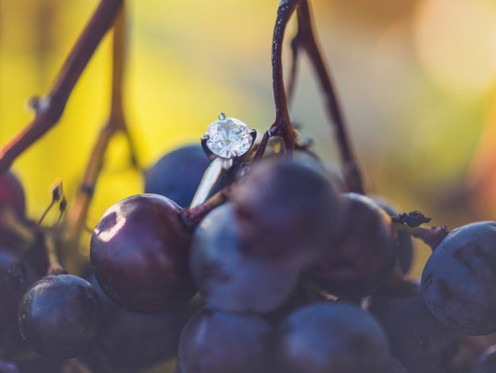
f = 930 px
I want to know how far the diamond gemstone is from the camera. In centimeters, please. No need to be exact. Leave out the unit.
12
How far away does the dark blue grape at pixel 143,255 sit from the point where this was shot in centimeters? No need to be exact. Leave out the unit.
11
